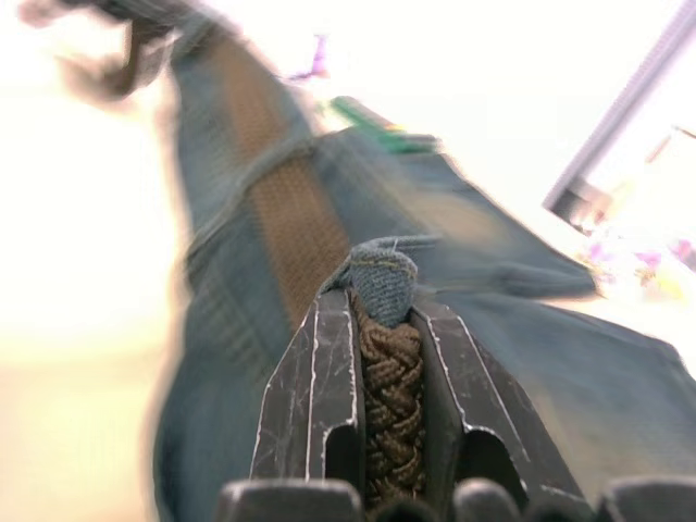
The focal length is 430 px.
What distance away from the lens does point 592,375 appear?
31.2cm

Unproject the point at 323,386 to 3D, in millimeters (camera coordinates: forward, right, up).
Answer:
(61, -4, -18)

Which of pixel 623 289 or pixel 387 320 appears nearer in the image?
pixel 387 320

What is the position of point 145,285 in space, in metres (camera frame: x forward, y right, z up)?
(0.218, -0.105, -0.013)

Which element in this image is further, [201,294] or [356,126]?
[356,126]

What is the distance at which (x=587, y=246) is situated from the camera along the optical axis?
0.435 meters

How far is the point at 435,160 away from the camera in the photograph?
1.784 feet

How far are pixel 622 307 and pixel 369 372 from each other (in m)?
0.428

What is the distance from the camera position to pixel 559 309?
0.350 m

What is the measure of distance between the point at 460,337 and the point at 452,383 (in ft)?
0.038

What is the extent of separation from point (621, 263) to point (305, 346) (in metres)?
0.433

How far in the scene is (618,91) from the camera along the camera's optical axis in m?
0.697

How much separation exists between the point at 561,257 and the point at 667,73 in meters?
0.457

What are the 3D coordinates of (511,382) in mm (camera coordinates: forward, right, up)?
(66, 25, -19)

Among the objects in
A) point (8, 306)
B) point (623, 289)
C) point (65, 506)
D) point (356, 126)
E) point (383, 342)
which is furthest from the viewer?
point (356, 126)

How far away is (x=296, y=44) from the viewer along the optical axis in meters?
0.619

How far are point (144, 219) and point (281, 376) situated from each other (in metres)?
0.226

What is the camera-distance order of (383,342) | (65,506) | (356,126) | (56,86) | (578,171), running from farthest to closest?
1. (578,171)
2. (356,126)
3. (56,86)
4. (65,506)
5. (383,342)

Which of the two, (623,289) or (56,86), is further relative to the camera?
(623,289)

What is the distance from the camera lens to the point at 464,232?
403 mm

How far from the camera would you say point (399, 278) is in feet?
0.274

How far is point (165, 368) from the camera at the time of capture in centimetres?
18.7

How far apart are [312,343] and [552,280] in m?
0.360
